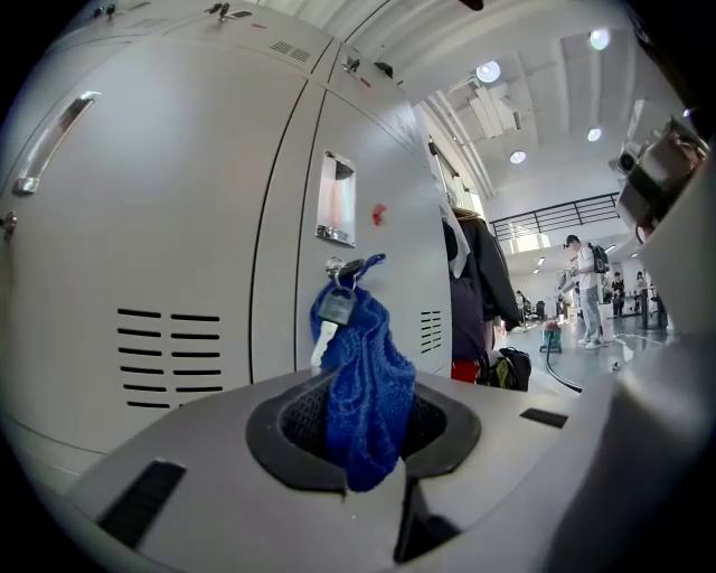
From the camera, how far is pixel column 217, row 237? In cm, please.
Answer:
Looks like 8.6cm.
How far away does pixel column 425, row 259 sit from the point where this was shot? In cm, please.
Answer:
It's 25.3cm away.
Give the depth of pixel column 449, row 181 relative to the camera. In cm, please.
Answer:
That's 337.4cm.
I want the depth gap: how far behind pixel column 226, row 156 is pixel column 292, row 155? In cm, please.
Answer:
Roughly 3.7cm farther from the camera.
Which is nearer to the camera, would you say: pixel column 426, row 170 or pixel column 464, row 291?
Answer:
The closer one is pixel column 426, row 170.
